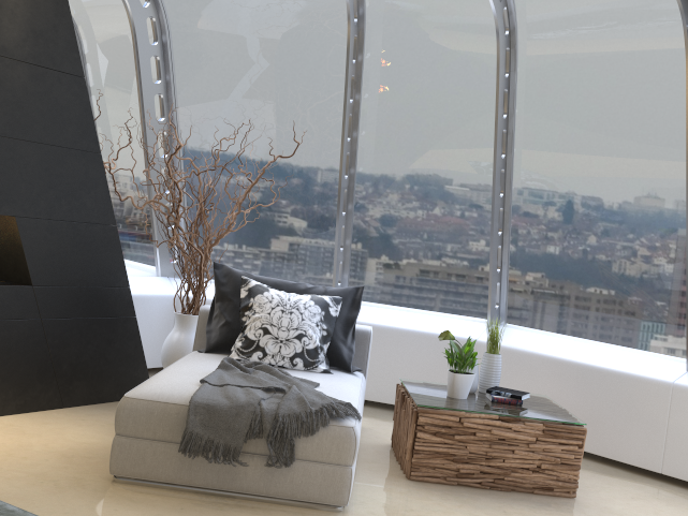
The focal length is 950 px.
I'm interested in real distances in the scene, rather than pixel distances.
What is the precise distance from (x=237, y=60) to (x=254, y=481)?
3.93 metres

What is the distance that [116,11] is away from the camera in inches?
280

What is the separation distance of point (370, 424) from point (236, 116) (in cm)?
268

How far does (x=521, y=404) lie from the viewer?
564 centimetres

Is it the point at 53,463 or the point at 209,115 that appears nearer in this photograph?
the point at 53,463

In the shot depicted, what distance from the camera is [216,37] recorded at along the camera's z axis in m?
7.42

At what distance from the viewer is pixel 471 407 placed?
5371 millimetres

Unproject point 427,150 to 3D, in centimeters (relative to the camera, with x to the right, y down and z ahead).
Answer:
(64, -82, 727)

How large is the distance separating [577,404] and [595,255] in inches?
42.9

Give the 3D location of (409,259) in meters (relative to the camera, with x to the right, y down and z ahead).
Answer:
(0.52, 0.01, 7.56)

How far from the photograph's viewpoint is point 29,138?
5464 mm

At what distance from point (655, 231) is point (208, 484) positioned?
3.54 m

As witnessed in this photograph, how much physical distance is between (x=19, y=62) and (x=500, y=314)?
13.2ft

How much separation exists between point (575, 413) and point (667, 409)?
656 mm

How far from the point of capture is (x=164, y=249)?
7.85m

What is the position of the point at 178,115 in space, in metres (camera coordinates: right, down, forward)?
(-1.34, -1.16, 7.69)

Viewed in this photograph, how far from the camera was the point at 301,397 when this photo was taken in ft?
15.1

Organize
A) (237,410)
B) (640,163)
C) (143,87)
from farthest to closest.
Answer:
(143,87) > (640,163) > (237,410)

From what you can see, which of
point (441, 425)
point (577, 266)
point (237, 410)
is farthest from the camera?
point (577, 266)

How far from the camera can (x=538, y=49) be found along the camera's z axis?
6709 mm

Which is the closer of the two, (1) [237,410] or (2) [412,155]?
(1) [237,410]

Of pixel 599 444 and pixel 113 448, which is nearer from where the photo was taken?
pixel 113 448

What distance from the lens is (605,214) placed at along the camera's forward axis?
6.63m
